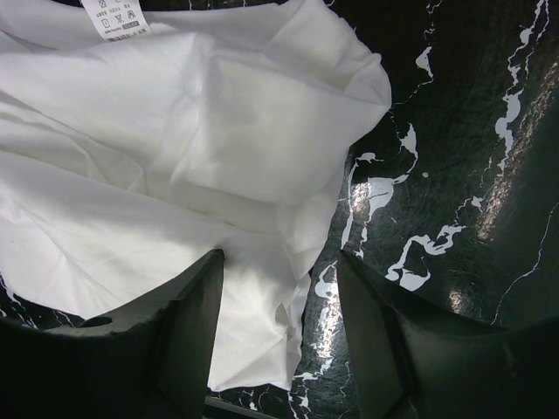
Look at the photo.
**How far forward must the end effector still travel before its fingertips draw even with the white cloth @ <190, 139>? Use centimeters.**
4.5 cm

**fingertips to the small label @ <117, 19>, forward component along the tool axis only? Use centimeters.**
7.4 cm

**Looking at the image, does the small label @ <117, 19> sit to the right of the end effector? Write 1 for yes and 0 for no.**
0

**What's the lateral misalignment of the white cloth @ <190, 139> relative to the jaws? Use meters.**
0.040 m to the left

